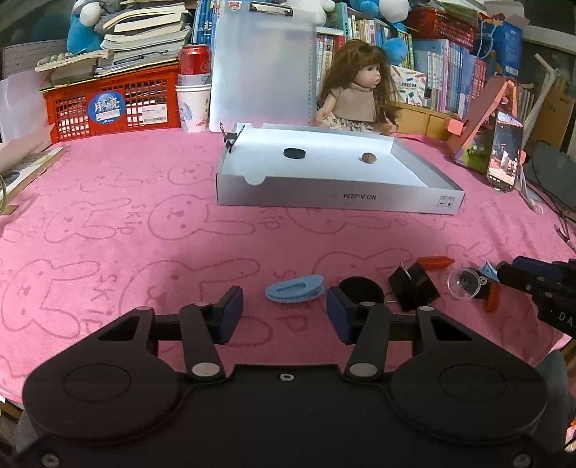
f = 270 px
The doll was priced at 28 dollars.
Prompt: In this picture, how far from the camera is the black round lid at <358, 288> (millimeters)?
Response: 183 mm

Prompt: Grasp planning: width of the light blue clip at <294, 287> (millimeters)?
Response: 17 mm

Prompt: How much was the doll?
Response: The doll was 28 dollars.

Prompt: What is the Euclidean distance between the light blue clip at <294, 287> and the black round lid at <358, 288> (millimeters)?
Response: 46 mm

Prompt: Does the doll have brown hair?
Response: Yes, the doll has long brown hair.

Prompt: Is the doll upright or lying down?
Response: Upright

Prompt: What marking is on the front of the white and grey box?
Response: Small printed letters and numbers

